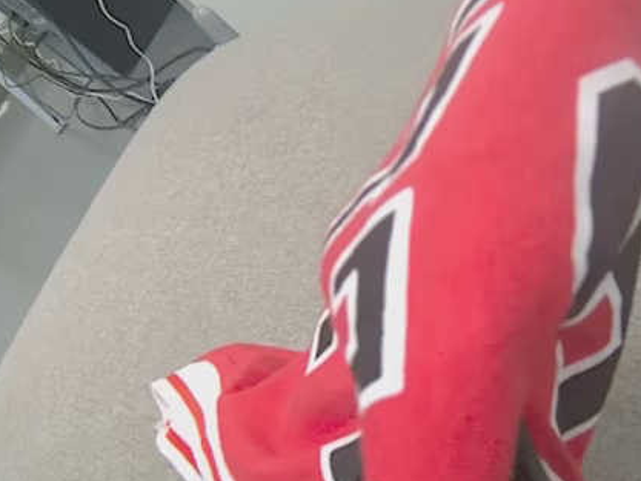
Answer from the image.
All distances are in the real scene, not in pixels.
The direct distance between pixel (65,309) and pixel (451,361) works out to 20.2 in.
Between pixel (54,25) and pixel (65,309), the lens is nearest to pixel (65,309).
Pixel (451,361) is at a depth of 2.7 in.
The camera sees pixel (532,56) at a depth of 3.4 in.
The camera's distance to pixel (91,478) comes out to 15.9 in.
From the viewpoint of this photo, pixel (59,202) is 65.2 in away.
